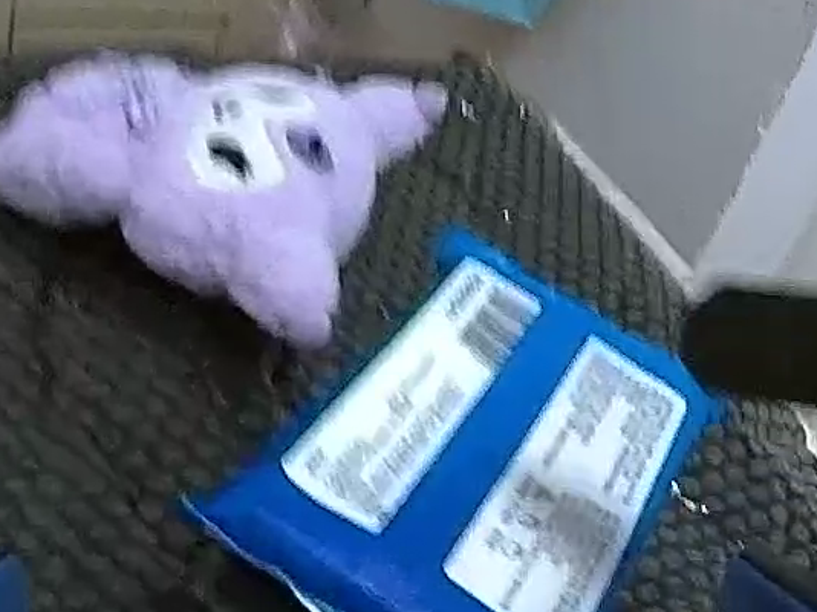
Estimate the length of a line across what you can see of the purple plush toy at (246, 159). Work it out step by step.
Real span ≈ 9.2 cm
Edges: (56, 67), (369, 218)
Span in the image = sqrt((369 - 56)^2 + (218 - 67)^2) = 348 px
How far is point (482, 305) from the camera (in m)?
0.28
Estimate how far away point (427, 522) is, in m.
0.22
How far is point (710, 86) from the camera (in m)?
0.78
